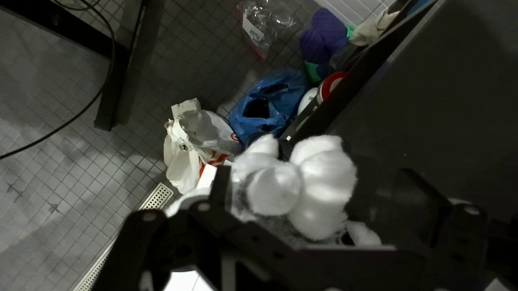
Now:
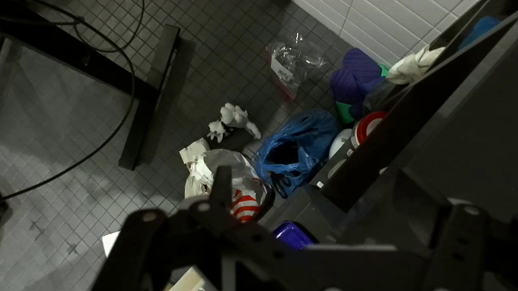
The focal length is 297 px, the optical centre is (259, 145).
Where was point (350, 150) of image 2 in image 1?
[315, 107]
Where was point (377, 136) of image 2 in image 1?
[338, 92]
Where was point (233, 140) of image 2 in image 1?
[207, 100]
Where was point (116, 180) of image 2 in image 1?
[92, 141]
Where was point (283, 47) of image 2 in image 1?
[254, 6]
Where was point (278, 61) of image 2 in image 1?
[249, 21]
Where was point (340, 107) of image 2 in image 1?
[308, 67]
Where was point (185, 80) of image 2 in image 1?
[156, 39]
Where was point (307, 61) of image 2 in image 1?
[278, 21]
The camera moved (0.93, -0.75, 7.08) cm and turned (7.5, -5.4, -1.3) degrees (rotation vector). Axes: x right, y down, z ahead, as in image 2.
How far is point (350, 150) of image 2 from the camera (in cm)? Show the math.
In image 1: (315, 107)
Lens distortion: small
Without the rotation = (315, 107) rotated by (-7.5, 5.4, 1.3) degrees = (344, 147)
Shift in x = 344 - 350 = -6 px, too small to triangulate
Estimated depth ≈ 73.4 cm
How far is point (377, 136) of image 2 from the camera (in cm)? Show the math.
In image 1: (338, 92)
Lens distortion: small
Without the rotation = (338, 92) rotated by (-7.5, 5.4, 1.3) degrees = (368, 133)
Shift in x = 368 - 377 = -9 px, too small to triangulate
Estimated depth ≈ 51.2 cm
